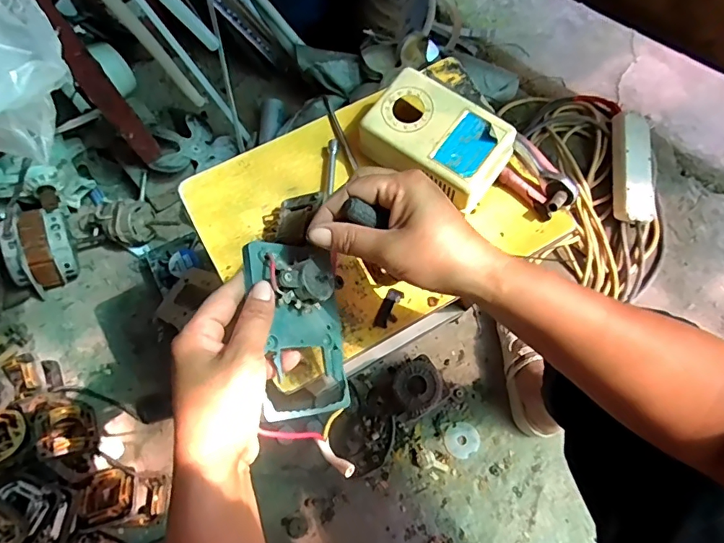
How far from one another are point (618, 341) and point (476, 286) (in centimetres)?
10.1

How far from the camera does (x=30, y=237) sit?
0.785 meters

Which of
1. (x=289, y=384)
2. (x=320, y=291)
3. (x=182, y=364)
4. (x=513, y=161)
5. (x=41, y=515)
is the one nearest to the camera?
(x=182, y=364)

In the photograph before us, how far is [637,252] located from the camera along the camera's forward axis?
0.911 meters

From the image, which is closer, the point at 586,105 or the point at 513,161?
the point at 513,161

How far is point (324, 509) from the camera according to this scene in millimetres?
786

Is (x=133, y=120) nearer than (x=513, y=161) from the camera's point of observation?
No

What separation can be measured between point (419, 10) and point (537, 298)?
0.854 m

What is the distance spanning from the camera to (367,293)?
1.474ft

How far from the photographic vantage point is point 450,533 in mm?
766

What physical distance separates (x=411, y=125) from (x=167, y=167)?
23.23 inches

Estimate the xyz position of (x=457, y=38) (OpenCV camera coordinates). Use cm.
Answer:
(21.7, -53.0, 108.5)

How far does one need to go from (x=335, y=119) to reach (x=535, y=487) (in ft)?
2.235

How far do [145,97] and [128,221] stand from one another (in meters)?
0.282

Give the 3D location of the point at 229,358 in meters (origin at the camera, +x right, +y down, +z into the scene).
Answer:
(-0.082, 0.053, 0.293)

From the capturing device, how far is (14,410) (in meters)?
0.741

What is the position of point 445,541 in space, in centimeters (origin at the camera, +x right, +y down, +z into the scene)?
(13.3, 43.1, 76.1)

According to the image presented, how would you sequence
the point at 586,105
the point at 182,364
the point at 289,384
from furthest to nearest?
1. the point at 586,105
2. the point at 289,384
3. the point at 182,364

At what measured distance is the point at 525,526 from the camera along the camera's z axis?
2.541 ft

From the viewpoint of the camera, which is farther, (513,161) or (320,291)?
(513,161)

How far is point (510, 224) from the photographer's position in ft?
1.553

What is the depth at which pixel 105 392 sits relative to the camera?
83.1 cm

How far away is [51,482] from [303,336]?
616mm
